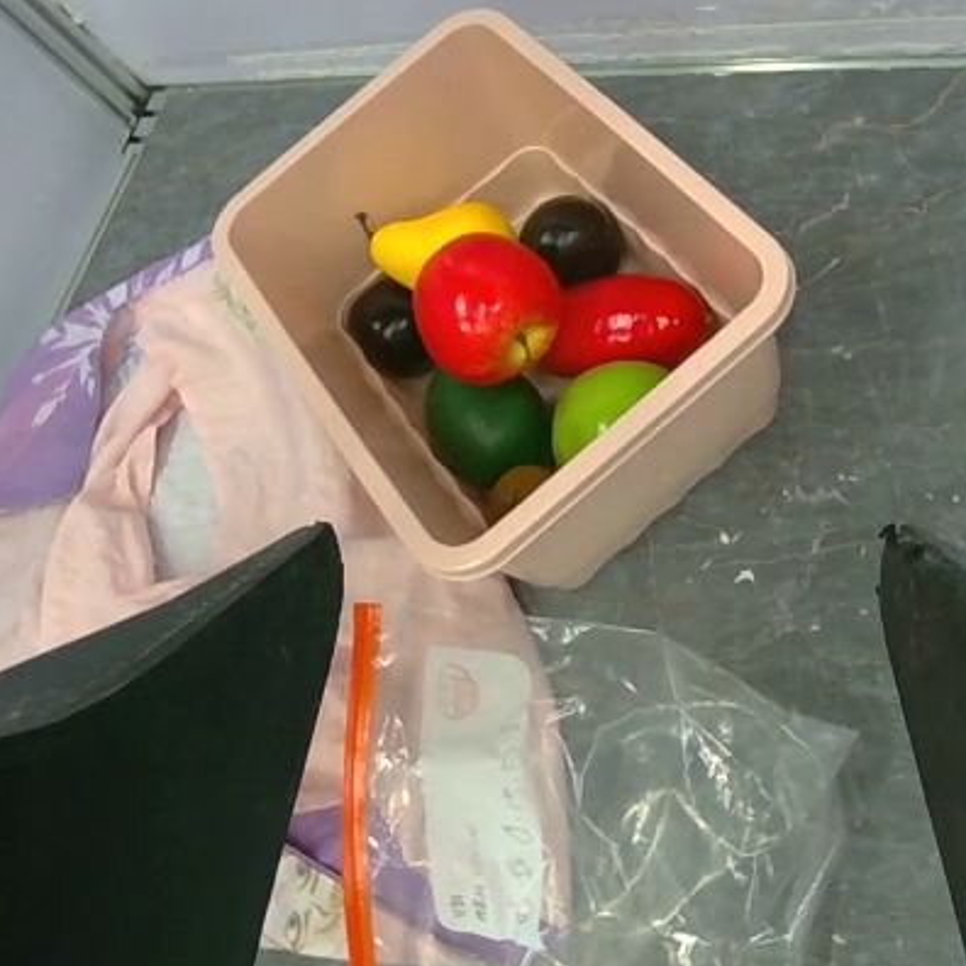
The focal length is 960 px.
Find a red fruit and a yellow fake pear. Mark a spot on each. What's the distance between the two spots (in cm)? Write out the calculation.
Red fruit: at (489, 298), depth ≈ 48.8 cm
Yellow fake pear: at (403, 245), depth ≈ 57.2 cm
Difference in the image plane ≈ 7.7 cm
Depth difference = 57.2 − 48.8 = 8.4 cm
Distance = √(difference in the image plane² + depth difference²) = √(7.7² + 8.4²) = 11.4 cm
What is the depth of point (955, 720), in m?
0.116
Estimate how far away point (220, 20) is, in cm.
78.8
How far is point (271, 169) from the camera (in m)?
0.546
